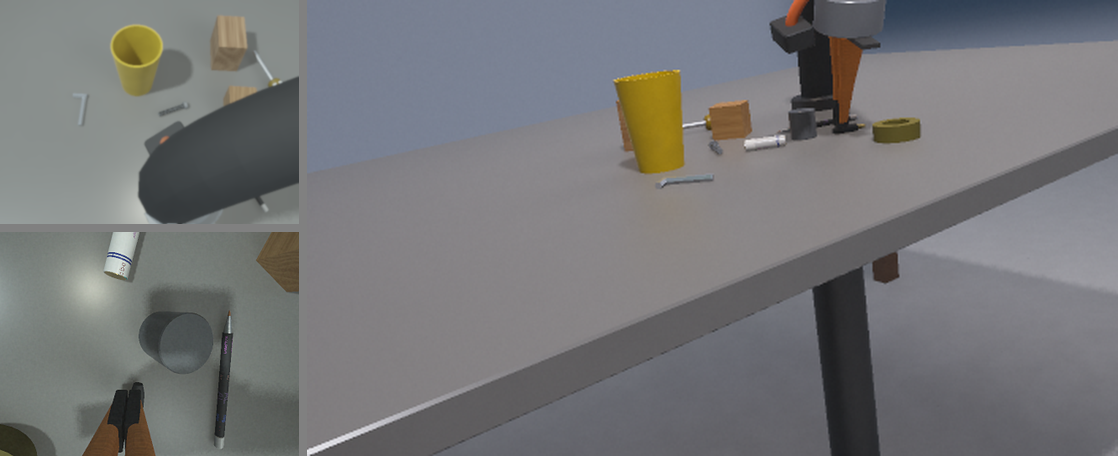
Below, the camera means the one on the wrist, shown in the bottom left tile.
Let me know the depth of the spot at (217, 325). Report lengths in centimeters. 15 centimeters.
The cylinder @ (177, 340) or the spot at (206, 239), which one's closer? The cylinder @ (177, 340).
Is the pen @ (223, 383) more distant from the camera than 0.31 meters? No.
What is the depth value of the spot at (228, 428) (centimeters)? 17 centimeters.
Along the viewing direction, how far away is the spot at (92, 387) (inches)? 5 inches.
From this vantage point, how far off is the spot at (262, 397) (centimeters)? 18 centimeters.
